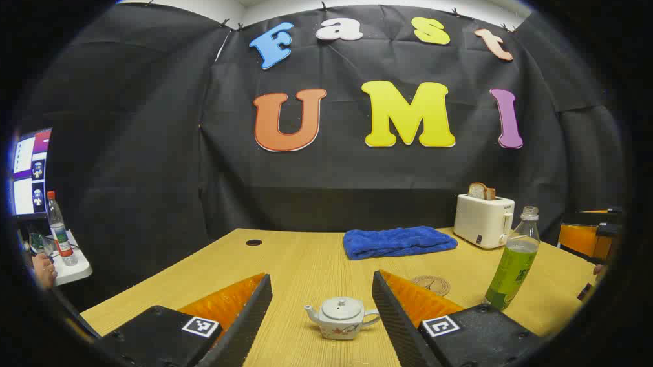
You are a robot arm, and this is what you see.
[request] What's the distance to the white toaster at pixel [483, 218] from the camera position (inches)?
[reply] 16.5 in
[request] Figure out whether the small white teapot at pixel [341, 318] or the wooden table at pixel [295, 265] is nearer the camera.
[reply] the small white teapot
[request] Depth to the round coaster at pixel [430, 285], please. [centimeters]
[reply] 31.3 cm
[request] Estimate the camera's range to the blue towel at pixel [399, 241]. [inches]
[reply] 19.6 in
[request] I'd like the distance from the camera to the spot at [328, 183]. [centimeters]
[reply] 66.6 cm
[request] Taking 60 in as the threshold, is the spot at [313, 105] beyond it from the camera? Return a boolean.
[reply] false
